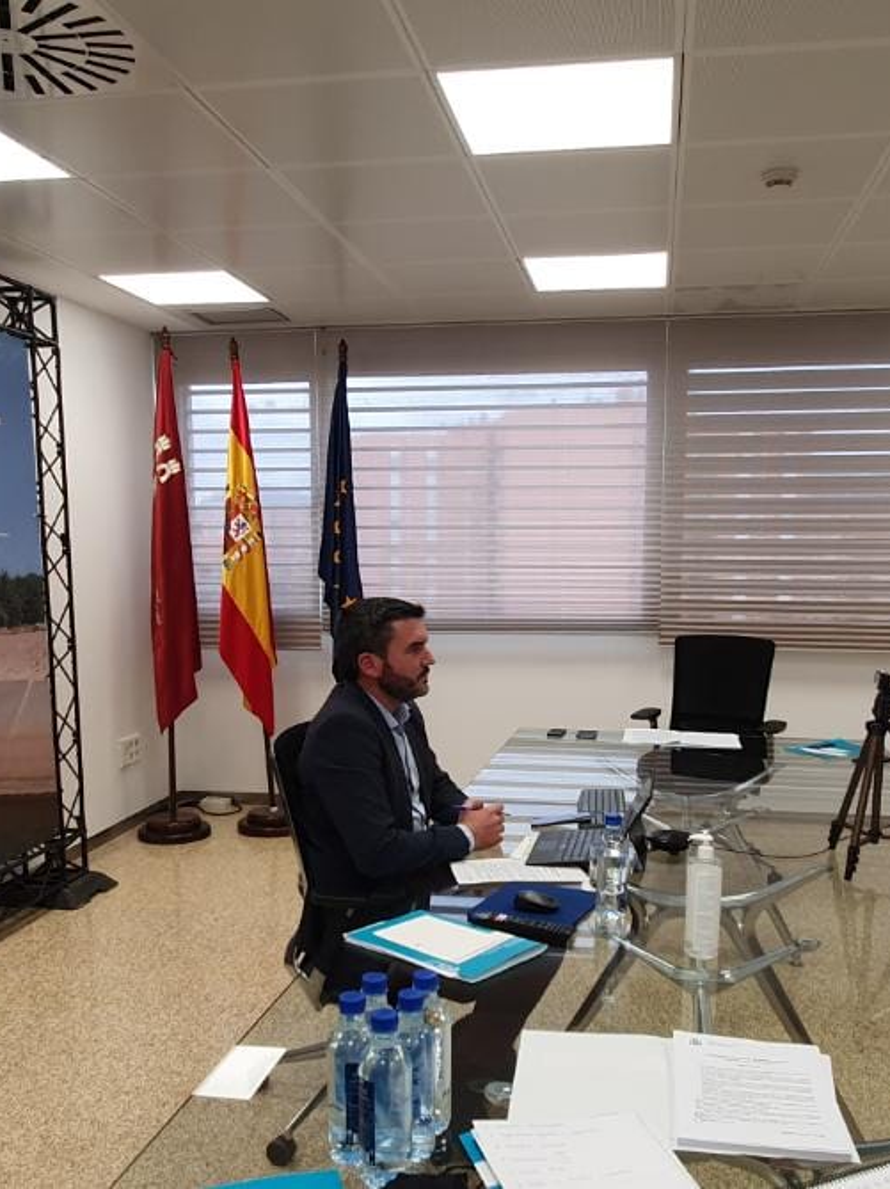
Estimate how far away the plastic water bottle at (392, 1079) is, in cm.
119.6
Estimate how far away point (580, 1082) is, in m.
1.389
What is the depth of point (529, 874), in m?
2.166
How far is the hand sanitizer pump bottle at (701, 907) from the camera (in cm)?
183.6
